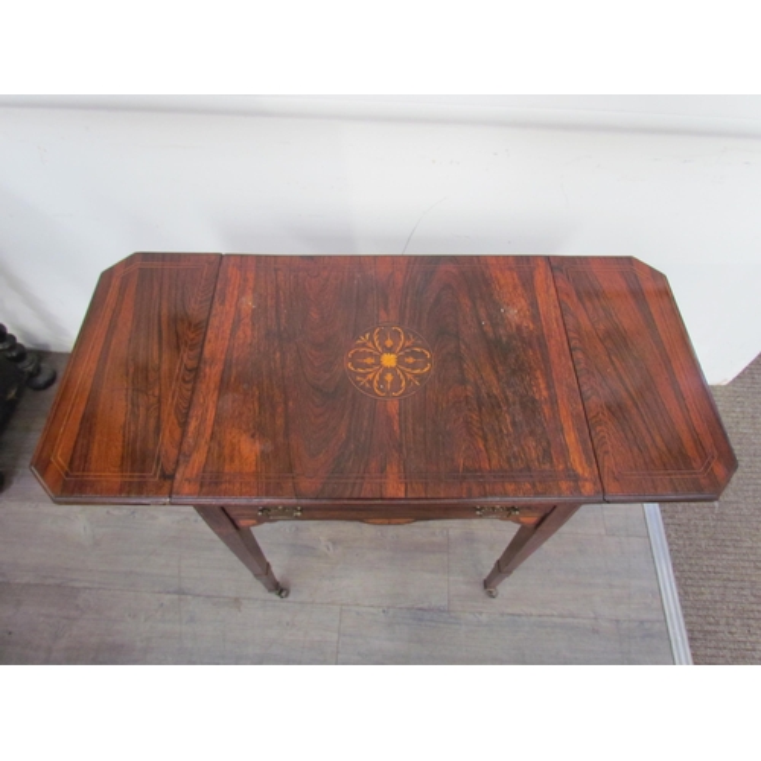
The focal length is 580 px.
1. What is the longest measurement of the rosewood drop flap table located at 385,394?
approx. 89.9 cm
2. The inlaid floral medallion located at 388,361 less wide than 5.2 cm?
no
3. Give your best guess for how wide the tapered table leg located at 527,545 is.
approx. 3.8 cm
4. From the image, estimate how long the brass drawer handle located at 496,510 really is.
approx. 6.1 cm
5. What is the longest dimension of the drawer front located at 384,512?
approx. 44.8 cm
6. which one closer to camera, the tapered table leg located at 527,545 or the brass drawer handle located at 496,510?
the brass drawer handle
